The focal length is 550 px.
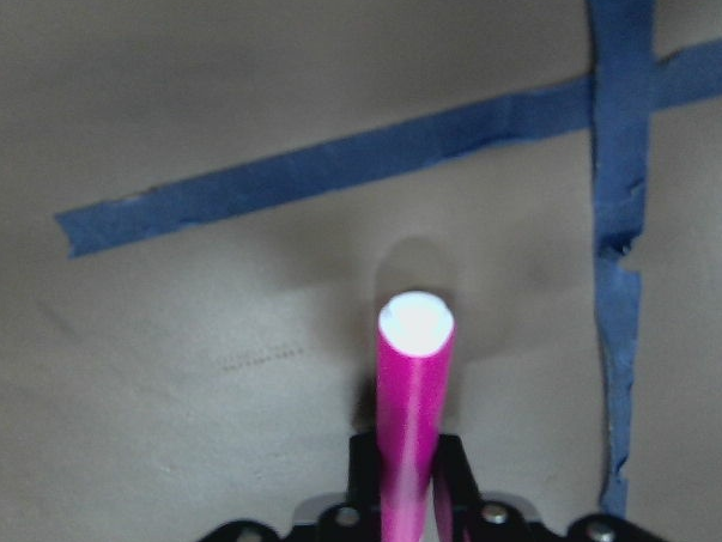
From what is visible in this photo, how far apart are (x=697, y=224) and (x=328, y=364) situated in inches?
3.36

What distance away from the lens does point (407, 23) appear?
84 mm

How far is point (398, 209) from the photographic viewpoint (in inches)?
4.16

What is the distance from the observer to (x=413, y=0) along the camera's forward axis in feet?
0.268

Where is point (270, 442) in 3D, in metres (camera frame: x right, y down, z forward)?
(-0.025, 0.048, 0.155)

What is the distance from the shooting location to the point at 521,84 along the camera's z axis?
0.296 ft

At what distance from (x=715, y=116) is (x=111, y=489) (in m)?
0.182

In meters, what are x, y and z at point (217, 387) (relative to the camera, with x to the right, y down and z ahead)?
(-0.036, 0.029, 0.138)

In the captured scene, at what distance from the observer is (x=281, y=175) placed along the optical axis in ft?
0.329

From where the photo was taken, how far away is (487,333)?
129mm

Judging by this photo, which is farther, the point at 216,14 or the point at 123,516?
the point at 123,516

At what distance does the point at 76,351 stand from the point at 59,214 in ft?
0.128

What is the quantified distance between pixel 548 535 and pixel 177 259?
0.310 ft

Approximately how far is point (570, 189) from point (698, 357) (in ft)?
0.218

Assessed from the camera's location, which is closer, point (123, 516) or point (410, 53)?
point (410, 53)

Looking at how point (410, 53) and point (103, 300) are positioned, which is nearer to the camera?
point (410, 53)

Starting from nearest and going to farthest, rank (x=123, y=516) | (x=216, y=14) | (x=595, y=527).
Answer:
(x=216, y=14)
(x=595, y=527)
(x=123, y=516)

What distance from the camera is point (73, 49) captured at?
0.278 ft

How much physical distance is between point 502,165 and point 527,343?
0.050 metres

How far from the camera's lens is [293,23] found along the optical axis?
83 mm

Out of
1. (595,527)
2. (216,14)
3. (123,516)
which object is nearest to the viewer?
(216,14)

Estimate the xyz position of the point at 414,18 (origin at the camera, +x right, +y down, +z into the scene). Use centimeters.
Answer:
(0.8, -3.8, 8.3)

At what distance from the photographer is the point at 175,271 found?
11.4 cm
